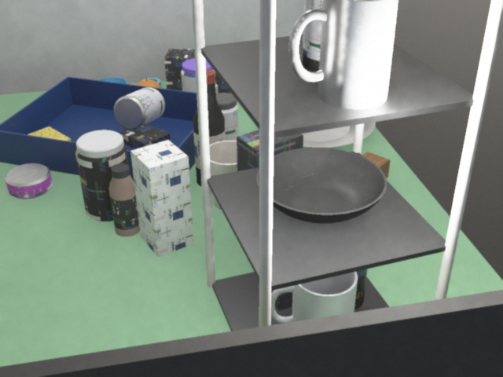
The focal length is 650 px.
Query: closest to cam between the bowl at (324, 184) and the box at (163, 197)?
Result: The closer one is the bowl.
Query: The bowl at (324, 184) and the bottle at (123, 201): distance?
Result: About 0.382 m apart.
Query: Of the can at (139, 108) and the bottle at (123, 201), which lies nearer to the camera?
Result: Going with the bottle.
